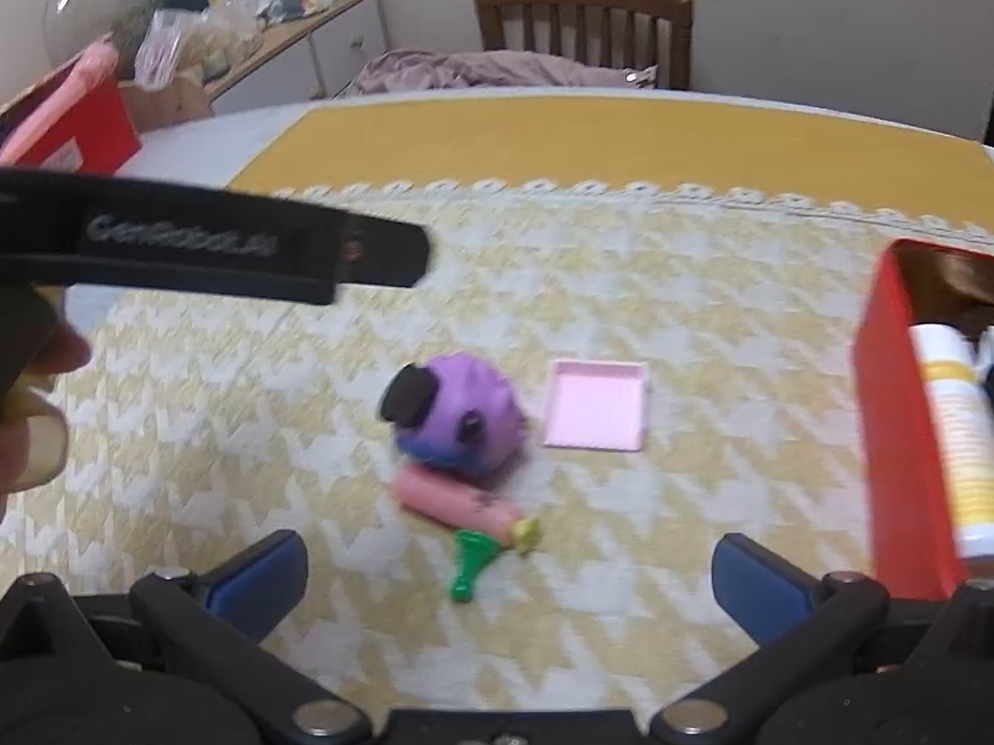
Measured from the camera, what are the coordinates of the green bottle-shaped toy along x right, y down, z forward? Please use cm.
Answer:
(-1.2, 6.2, 22.7)
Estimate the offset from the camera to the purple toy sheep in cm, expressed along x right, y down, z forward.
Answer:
(-2.1, 0.7, 22.7)
